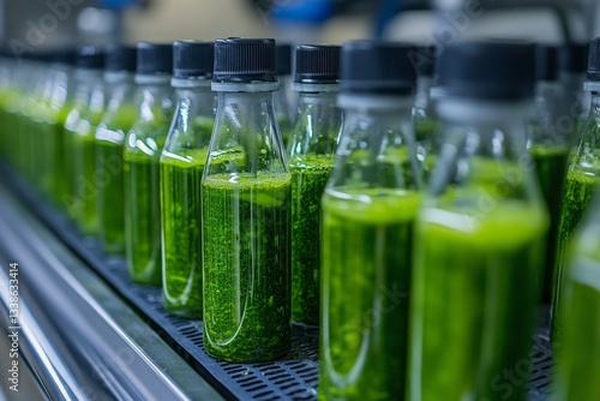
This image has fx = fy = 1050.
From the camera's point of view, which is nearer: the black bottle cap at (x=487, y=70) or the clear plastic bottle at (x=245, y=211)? black bottle cap
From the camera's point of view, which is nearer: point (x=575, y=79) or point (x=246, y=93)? point (x=246, y=93)
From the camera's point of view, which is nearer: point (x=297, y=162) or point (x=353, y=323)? point (x=353, y=323)
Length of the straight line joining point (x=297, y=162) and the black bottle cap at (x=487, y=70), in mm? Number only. 210
